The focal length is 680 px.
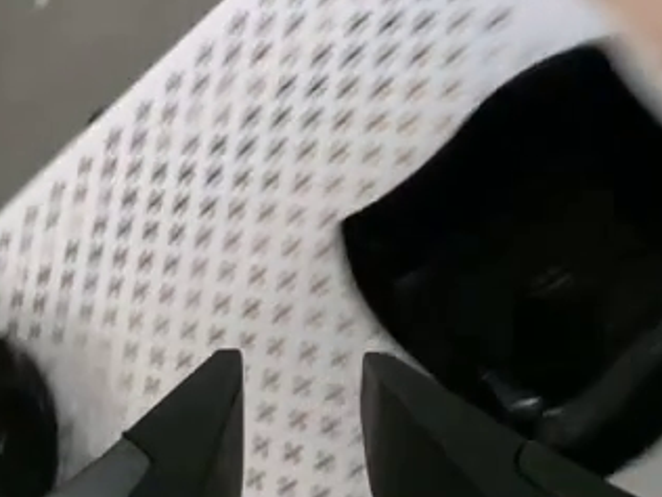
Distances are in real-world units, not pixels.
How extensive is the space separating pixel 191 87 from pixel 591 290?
0.15 m

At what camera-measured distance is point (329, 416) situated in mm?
223

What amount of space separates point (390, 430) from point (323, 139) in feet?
0.52

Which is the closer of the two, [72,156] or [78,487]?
[78,487]

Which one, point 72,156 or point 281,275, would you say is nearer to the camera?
point 281,275

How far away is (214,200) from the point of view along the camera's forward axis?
0.804 feet

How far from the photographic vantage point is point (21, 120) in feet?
5.00

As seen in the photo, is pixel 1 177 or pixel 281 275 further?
pixel 1 177

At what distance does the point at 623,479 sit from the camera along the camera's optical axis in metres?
0.20

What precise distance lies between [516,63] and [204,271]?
0.408ft

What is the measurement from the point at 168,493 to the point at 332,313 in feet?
0.55

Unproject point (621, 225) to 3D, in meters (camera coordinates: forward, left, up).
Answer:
(0.188, -0.075, 0.006)

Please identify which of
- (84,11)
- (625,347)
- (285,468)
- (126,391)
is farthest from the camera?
(84,11)

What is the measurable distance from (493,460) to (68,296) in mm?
221

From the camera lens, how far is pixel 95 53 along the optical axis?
4.879ft

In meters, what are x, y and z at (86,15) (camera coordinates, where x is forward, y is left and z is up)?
(1.509, 0.559, 0.533)

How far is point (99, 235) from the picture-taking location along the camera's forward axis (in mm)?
256

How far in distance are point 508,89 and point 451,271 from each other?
52mm

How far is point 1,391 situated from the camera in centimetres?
23.0

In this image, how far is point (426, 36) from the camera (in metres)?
0.23

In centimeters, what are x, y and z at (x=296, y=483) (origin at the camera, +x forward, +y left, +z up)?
(22.3, 1.2, -7.8)

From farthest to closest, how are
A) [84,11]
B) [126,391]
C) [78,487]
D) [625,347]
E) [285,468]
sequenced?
[84,11] → [126,391] → [285,468] → [625,347] → [78,487]

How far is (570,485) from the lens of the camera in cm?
6.8
